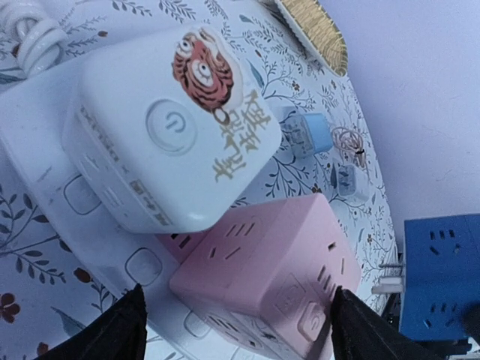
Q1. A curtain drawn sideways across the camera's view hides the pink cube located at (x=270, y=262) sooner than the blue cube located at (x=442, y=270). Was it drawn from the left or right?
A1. left

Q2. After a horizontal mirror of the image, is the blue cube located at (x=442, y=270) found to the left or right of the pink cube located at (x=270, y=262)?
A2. left

